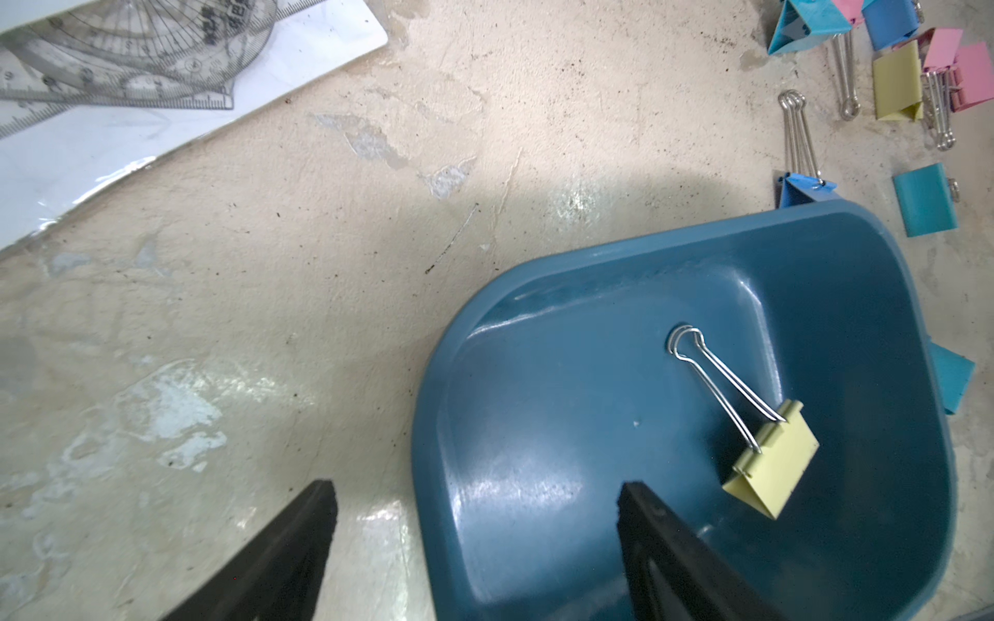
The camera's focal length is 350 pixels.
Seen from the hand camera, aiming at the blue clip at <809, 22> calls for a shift up.
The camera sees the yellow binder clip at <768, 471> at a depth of 17.9 centimetres.
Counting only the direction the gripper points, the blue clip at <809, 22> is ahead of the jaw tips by 21.9 centimetres.
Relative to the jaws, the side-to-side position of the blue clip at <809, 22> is 21.4 centimetres right.
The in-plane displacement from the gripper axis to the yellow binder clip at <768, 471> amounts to 14.6 centimetres right and 6.6 centimetres down.
